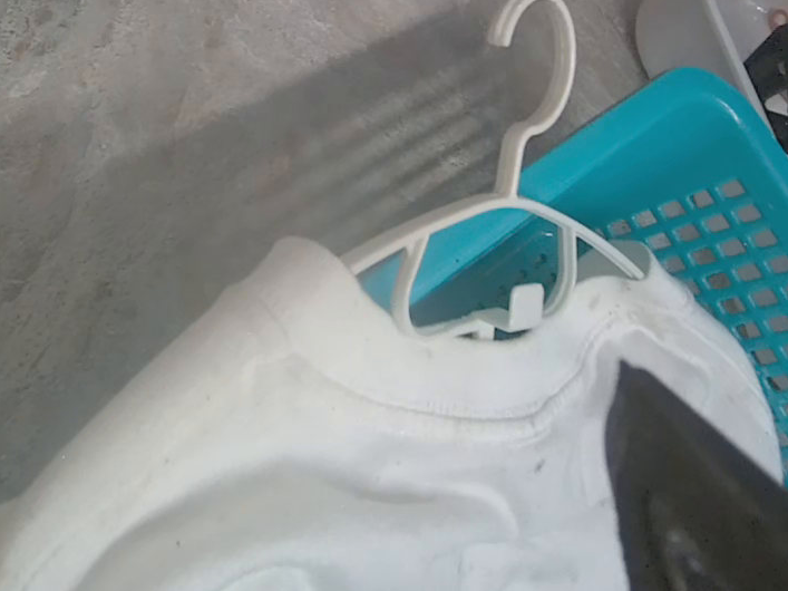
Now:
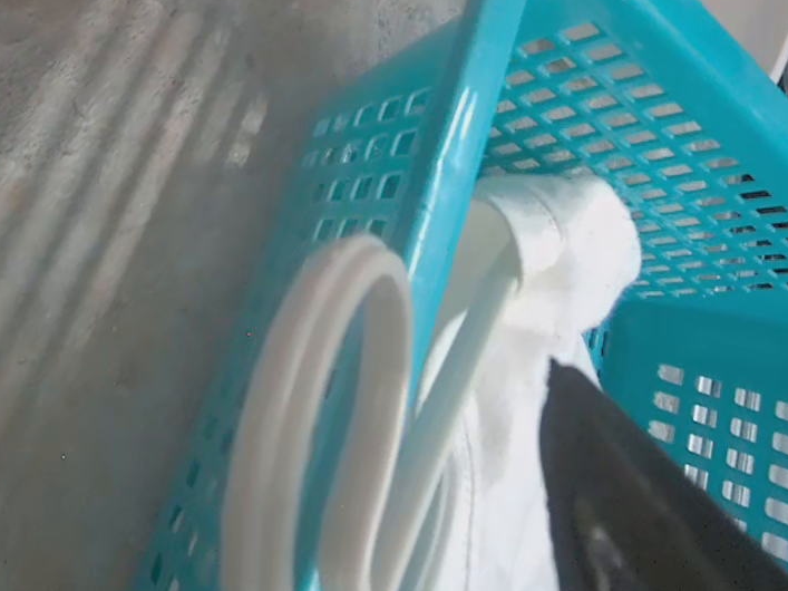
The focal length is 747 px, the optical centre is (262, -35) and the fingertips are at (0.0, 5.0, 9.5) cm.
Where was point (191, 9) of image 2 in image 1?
[477, 117]
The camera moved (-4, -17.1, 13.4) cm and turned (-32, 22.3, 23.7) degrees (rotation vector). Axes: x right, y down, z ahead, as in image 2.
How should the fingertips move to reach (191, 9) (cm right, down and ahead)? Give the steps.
Same point in image 1: (477, 117)
Lens distortion: small
Without the rotation = (477, 117) rotated by (32, -22.3, -23.7) degrees = (138, -348)
Disparity in y = -348 − 9 = -357 px
Pixels from centre = -348 − (-35) = -313 px
Depth = (focal length × move down − pixels from centre × move ahead) ÷ disparity = (747 × (-17.1) − (-313) × 13.4) ÷ (-357) = (-12773.7 − (-4194.2)) ÷ (-357) = -8579.5 ÷ (-357) = 24.0 cm
Right of the camera = (x − centre x) × depth ÷ focal length = (191 − 262) × 24.0 ÷ 747 = -2.3 cm
Down from the camera = (y − centre y) × depth ÷ focal length = (9 − (-35)) × 24.0 ÷ 747 = 1.4 cm
Offset = (right, down, depth) − fingertips = (-2.3, 1.4, 24.0) − (0.0, 5.0, 9.5) = (-2.3, -3.6, 14.5) cm
Between the fingers? no
